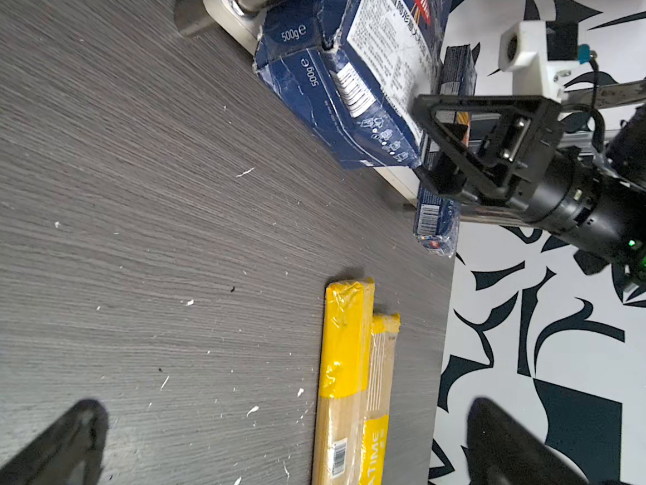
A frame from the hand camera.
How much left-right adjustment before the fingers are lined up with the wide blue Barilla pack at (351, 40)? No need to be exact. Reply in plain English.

Should be 43 millimetres to the right.

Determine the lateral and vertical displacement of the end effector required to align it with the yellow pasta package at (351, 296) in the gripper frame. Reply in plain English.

Move 89 millimetres to the right and 203 millimetres down.

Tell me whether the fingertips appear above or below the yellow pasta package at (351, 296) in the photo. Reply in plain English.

The fingertips appear below the yellow pasta package at (351, 296) in the photo.

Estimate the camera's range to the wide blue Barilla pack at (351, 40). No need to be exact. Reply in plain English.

Depth: 219 millimetres.

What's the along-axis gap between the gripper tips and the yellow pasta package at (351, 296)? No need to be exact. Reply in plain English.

Roughly 297 millimetres ahead of the tips.

